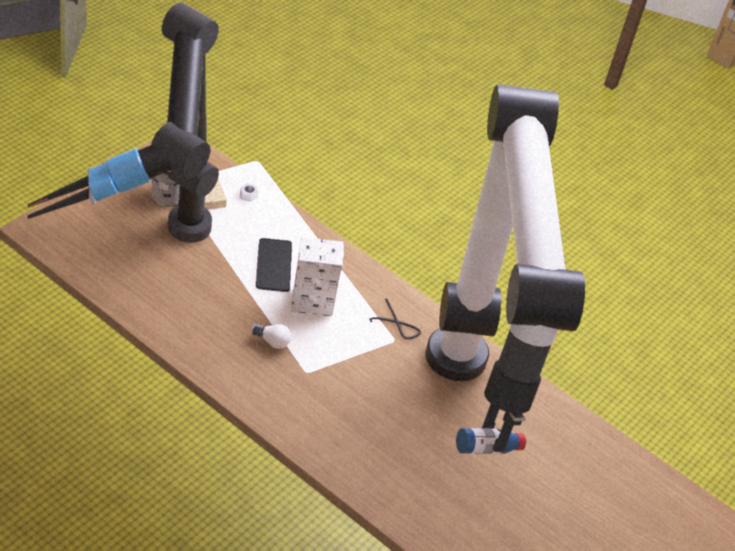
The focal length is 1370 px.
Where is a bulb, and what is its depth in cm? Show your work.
Location: (273, 334)
Edges: (252, 327), (290, 340)
Apparent size = sqrt((290 - 252)^2 + (340 - 327)^2) = 40 px
Physical size ≈ 8.2 cm
Distance = focal length * physical size / apparent size = 1370 * 8.2 / 40 = 280.8 cm
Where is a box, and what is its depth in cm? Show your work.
Location: (317, 276)
Edges: (295, 273), (339, 280)
Apparent size = sqrt((339 - 295)^2 + (280 - 273)^2) = 45 px
Physical size ≈ 9.2 cm
Distance = focal length * physical size / apparent size = 1370 * 9.2 / 45 = 280.1 cm
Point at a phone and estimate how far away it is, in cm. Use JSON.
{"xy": [274, 264], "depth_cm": 296.3}
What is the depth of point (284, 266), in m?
2.963
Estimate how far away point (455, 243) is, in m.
4.165
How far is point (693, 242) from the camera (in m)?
4.327
